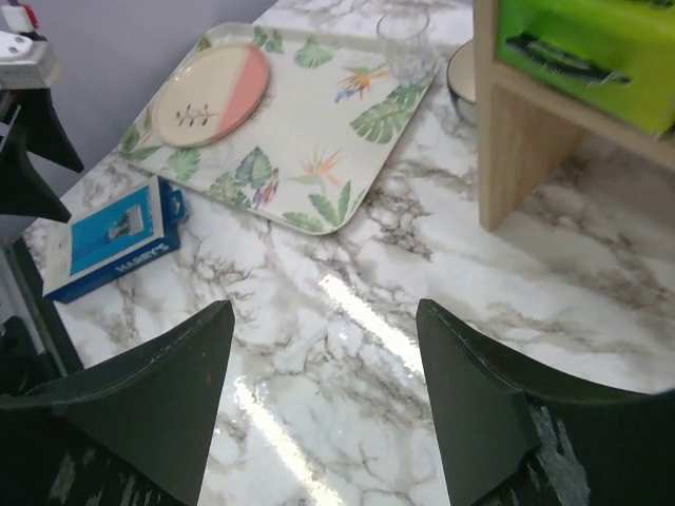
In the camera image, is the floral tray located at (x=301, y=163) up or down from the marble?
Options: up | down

up

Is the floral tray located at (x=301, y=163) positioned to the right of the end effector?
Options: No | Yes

No

